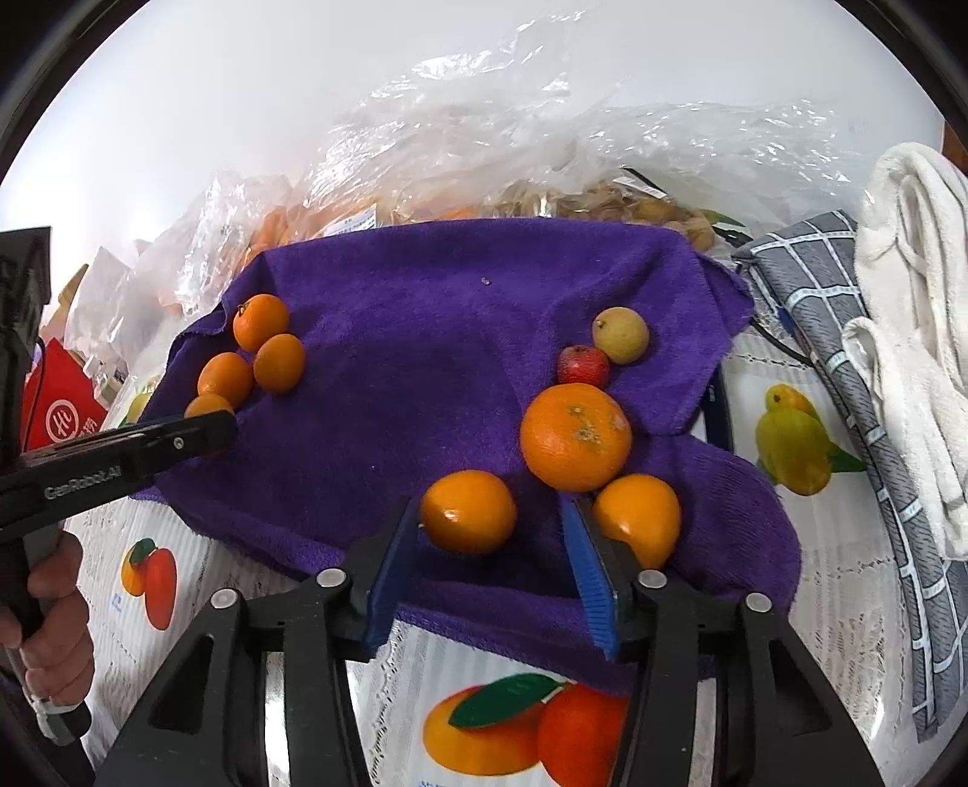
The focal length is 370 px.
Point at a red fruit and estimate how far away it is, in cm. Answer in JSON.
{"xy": [579, 364], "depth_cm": 15.3}
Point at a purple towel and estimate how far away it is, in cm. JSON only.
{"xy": [431, 332], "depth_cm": 20.3}
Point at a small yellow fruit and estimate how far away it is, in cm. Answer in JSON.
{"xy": [620, 332], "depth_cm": 15.3}
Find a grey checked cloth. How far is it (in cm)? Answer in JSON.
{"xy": [798, 290], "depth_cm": 14.6}
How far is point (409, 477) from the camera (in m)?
0.155
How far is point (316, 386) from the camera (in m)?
0.195
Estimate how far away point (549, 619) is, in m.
0.089
